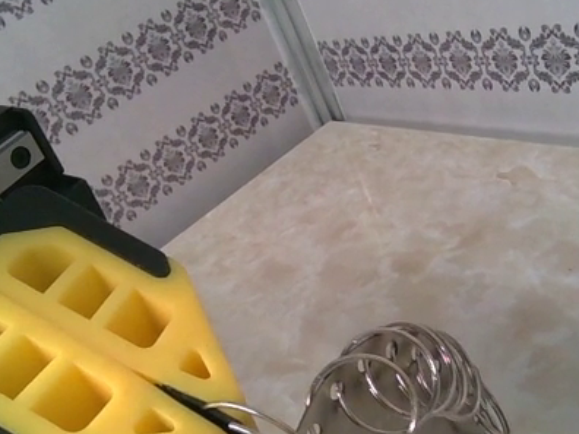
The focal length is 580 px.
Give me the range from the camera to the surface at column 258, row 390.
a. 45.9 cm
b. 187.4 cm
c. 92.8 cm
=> a
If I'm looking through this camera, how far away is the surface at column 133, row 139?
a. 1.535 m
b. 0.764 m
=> b
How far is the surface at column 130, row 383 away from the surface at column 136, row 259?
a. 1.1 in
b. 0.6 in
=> a
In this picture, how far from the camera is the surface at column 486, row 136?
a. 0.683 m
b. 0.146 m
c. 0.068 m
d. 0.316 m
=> a
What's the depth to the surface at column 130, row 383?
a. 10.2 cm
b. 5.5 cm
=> a
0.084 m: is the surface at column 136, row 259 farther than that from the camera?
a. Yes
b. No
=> a
